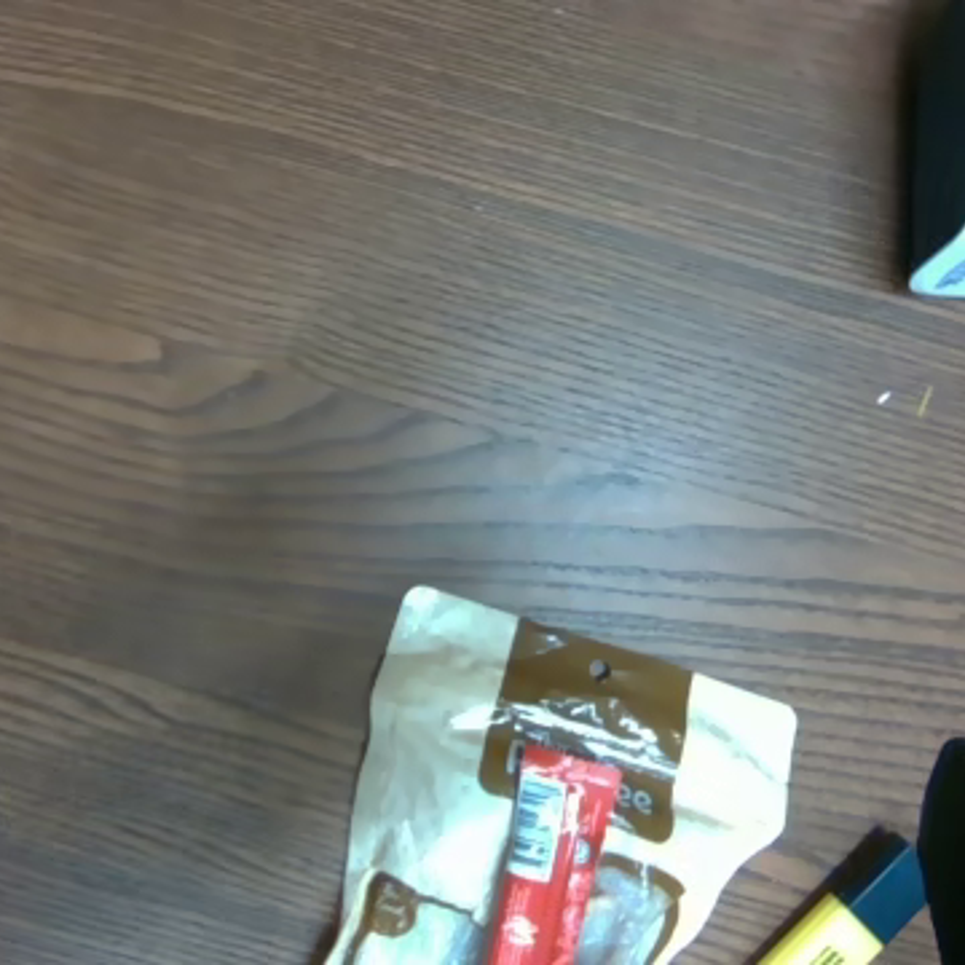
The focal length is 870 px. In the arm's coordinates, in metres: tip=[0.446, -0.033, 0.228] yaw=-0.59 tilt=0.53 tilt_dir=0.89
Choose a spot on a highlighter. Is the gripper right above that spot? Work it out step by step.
Highlighter: at (859, 912)
Going straight down, the gripper lands at: (407, 618)
Offset right in the picture ≈ 0.165 m
Offset up in the picture ≈ -0.104 m
Picture right, in the arm's axes = (cos(yaw), sin(yaw)) = (cos(-0.59), sin(-0.59)) = (0.831, -0.556)
Picture up, in the arm's axes = (-sin(yaw), cos(yaw)) = (0.556, 0.831)
Move = offset right × picture right + offset up × picture up = 0.165 × (0.831, -0.556) + (-0.104) × (0.556, 0.831) = (0.079, -0.178) m
New position = tip + move = (0.446, -0.033) + (0.079, -0.178) = (0.525, -0.211) m
Length of the move = √(0.079² + (-0.178)²) = 0.195 m
Lined up (within 0.02 m)? 0.195 ≥ 0.02, so no
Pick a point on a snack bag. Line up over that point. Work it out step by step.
Snack bag: at (497, 684)
Going straight down, the gripper lands at: (407, 618)
Offset right in the picture ≈ 0.032 m
Offset up in the picture ≈ -0.023 m
Picture right, in the arm's axes = (cos(yaw), sin(yaw)) = (cos(-0.59), sin(-0.59)) = (0.831, -0.556)
Picture up, in the arm's axes = (-sin(yaw), cos(yaw)) = (0.556, 0.831)
Move = offset right × picture right + offset up × picture up = 0.032 × (0.831, -0.556) + (-0.023) × (0.556, 0.831) = (0.014, -0.037) m
New position = tip + move = (0.446, -0.033) + (0.014, -0.037) = (0.460, -0.070) m
Length of the move = √(0.014² + (-0.037)²) = 0.040 m
Lined up before the move (within 0.02 m)? 0.040 ≥ 0.02, so no
